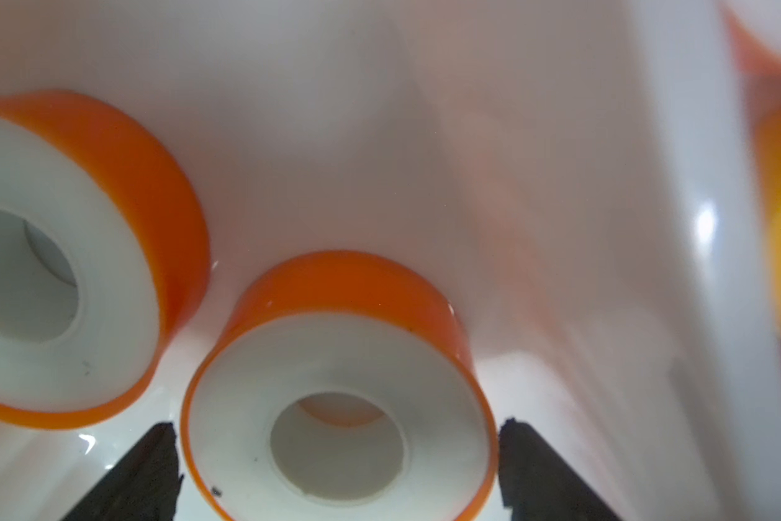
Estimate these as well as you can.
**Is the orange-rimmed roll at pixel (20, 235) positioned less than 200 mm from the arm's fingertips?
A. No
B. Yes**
B

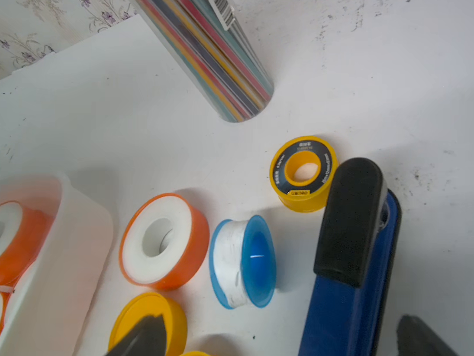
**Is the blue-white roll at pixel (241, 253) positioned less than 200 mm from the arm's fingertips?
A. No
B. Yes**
B

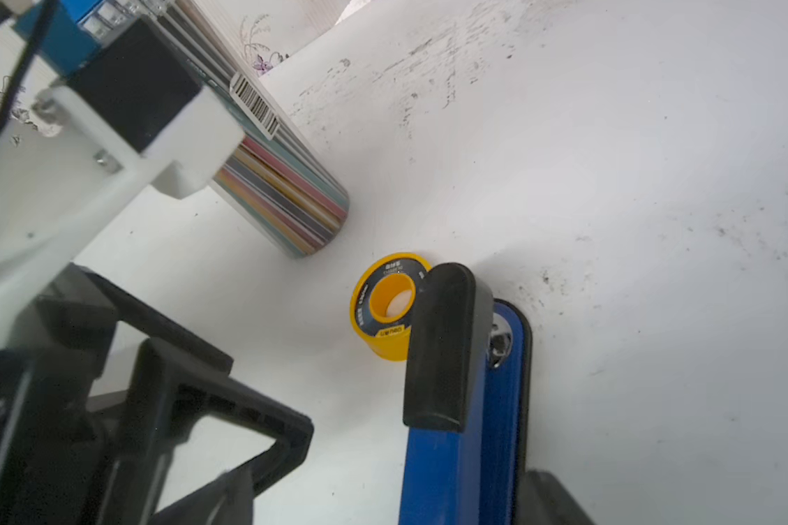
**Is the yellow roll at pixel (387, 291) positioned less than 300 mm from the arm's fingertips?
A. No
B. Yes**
B

